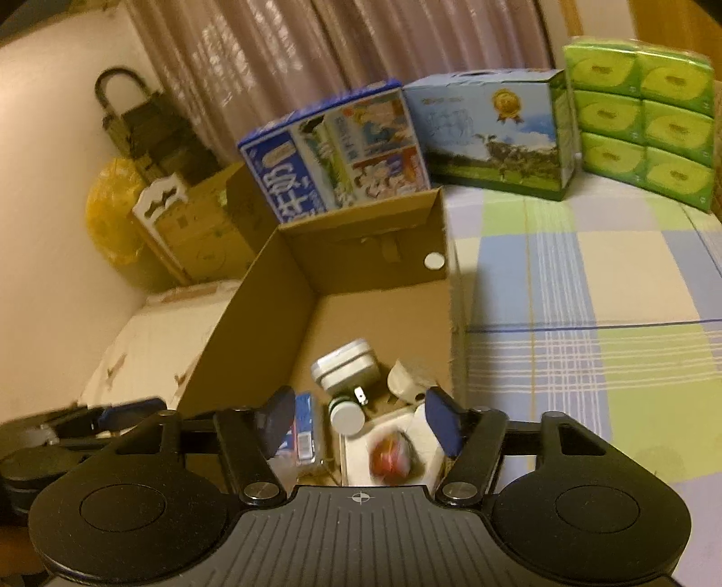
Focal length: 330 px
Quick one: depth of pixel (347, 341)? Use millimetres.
413 millimetres
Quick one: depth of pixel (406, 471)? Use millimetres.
228 millimetres
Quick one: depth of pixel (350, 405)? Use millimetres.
299 millimetres
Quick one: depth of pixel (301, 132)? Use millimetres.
471 millimetres
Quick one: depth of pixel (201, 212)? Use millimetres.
1089 millimetres
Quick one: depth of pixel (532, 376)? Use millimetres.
294 millimetres
